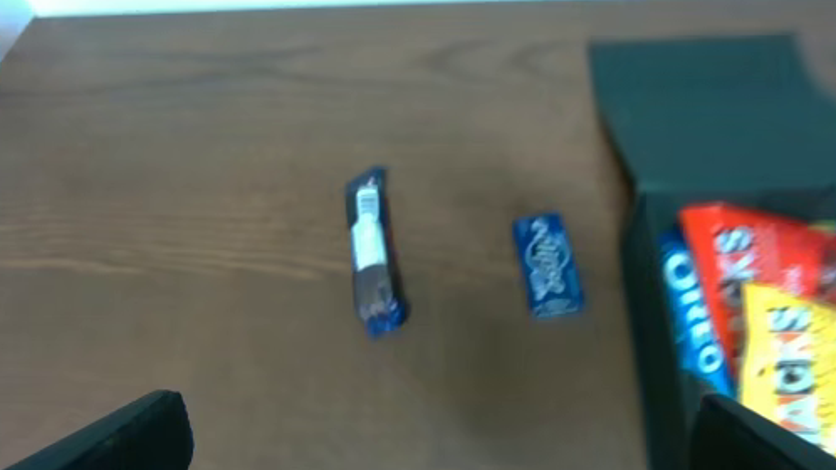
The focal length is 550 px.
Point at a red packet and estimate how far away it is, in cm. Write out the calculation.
Pixel: (754, 247)
Opposite edges: (704, 292), (823, 254)
Apparent size = sqrt((823 - 704)^2 + (292 - 254)^2) = 125 px
Physical size ≈ 7.7 cm
Depth = focal length * physical size / apparent size = 550 * 7.7 / 125 = 33.9 cm
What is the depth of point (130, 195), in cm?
50.9
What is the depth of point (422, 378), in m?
0.390
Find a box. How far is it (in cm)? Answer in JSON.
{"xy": [727, 130], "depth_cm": 43.2}
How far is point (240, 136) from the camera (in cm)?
53.4
